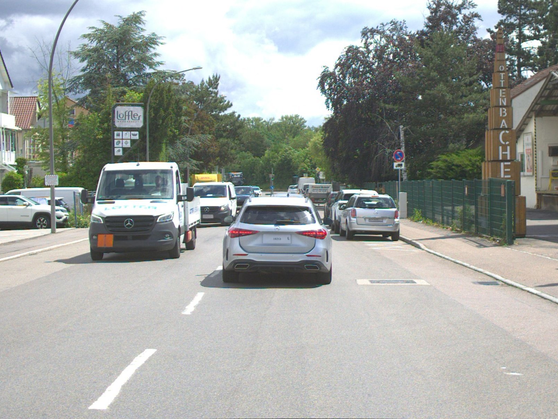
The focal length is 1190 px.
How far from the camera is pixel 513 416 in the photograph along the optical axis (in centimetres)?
830

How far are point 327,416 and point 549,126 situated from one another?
55.9 m

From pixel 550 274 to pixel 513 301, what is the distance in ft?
16.1

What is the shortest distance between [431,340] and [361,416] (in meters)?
4.61

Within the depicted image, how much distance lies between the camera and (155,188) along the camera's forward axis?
2940 cm

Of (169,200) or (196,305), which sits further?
(169,200)

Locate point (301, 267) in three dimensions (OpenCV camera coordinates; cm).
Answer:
(34, 90, 1856)

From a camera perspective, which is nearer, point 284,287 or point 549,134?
point 284,287

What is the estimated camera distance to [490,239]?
115 feet

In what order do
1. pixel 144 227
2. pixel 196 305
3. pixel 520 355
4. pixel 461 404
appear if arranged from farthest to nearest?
pixel 144 227 → pixel 196 305 → pixel 520 355 → pixel 461 404

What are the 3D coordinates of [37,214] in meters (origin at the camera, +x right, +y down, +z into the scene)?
(-10.45, 0.21, 52.00)

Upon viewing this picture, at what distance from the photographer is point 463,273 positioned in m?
23.3

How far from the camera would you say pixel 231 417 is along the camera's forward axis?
8.24 meters

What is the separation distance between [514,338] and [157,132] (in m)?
67.1

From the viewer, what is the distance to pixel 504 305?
16.7m

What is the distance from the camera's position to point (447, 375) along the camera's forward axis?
1027cm

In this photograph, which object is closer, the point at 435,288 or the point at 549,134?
the point at 435,288

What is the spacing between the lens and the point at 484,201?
123ft

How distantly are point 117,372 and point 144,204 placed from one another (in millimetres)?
17342

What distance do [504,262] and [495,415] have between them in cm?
1809

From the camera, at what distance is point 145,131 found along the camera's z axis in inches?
2622

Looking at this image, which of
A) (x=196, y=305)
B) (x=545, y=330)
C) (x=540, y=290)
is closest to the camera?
(x=545, y=330)

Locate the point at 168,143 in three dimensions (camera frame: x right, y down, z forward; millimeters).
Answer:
(-7285, -4338, 78990)
